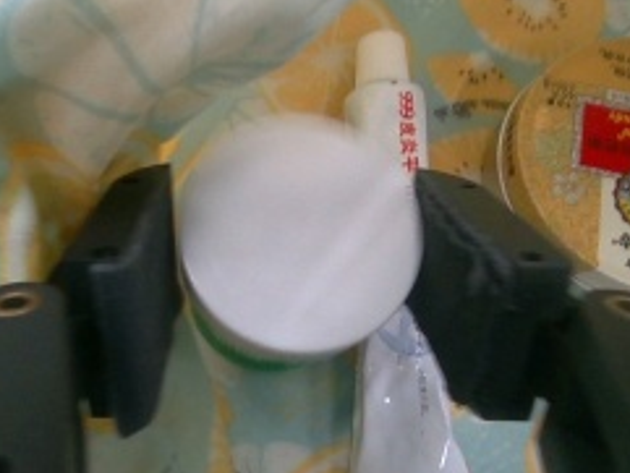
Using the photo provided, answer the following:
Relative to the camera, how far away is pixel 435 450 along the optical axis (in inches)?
5.09

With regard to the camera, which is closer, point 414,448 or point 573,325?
point 573,325

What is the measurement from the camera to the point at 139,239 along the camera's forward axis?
69mm

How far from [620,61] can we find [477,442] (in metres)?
0.108

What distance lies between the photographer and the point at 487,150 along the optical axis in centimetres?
17.3

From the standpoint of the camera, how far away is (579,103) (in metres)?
0.156

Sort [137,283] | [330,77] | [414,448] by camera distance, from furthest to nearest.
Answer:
[330,77] → [414,448] → [137,283]

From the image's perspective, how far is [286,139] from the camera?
8.5 cm

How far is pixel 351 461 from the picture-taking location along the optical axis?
5.13 inches

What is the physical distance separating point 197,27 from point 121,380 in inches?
1.74

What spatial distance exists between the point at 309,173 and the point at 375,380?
2.54 inches

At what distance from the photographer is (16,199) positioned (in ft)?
0.229

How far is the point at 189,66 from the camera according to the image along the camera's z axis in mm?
73

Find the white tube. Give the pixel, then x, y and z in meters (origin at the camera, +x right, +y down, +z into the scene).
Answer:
(393, 111), at (0.020, -0.032, 0.152)

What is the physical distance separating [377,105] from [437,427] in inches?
3.20

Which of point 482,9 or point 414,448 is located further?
point 482,9

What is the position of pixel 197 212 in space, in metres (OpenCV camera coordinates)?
(-0.017, -0.003, 0.079)

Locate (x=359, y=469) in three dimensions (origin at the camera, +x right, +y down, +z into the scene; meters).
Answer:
(0.010, 0.053, 0.128)
